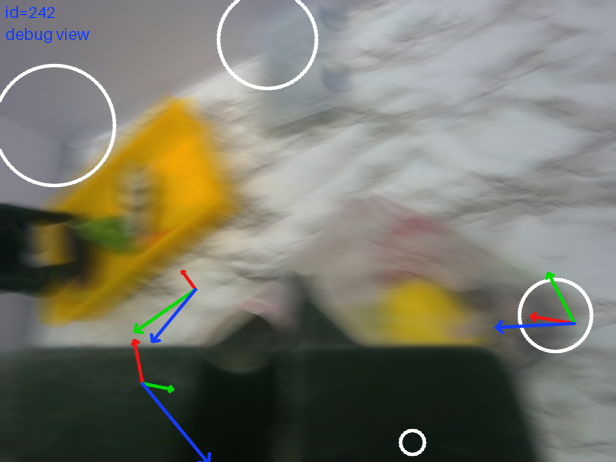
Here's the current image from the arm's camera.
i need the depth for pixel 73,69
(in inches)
Around 27.4 inches
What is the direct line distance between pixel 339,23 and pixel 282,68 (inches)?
Around 4.8 inches
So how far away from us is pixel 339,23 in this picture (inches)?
Around 23.8 inches
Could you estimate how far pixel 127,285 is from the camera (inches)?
Around 24.1 inches
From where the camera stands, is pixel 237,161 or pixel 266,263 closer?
Pixel 266,263
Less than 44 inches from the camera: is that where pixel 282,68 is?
Yes
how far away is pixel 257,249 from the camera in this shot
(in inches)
Around 20.9 inches
